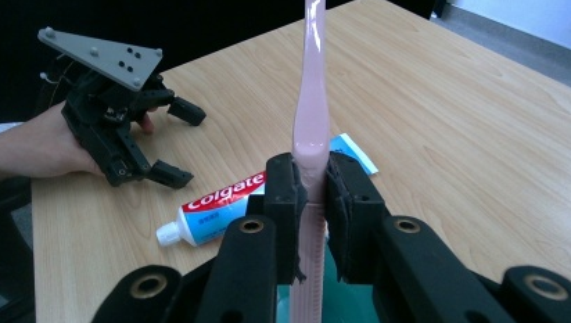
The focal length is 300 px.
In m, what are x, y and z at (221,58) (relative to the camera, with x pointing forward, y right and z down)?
(0.462, -0.099, -0.158)

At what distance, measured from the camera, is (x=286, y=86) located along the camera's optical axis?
0.406m

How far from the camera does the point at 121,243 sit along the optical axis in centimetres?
28.0

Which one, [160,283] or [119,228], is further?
[119,228]

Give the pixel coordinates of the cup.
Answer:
(358,307)

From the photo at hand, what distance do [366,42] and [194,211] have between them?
0.362 m

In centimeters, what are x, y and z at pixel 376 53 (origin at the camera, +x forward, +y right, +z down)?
(43.7, 13.2, -15.7)

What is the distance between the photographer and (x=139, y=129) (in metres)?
0.377

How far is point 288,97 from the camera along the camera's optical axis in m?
0.392

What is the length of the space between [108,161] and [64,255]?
4.06 inches

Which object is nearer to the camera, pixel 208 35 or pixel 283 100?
pixel 283 100

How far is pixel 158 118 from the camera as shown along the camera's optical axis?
38.7 centimetres

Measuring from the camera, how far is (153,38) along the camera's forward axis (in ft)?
2.542

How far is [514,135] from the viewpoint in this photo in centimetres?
32.5

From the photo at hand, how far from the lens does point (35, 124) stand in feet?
0.935

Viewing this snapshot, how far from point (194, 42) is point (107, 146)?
65.1 centimetres

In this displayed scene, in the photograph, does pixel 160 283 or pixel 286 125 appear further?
pixel 286 125

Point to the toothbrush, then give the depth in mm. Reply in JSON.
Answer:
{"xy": [311, 119], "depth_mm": 95}

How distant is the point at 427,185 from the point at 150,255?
0.269 metres
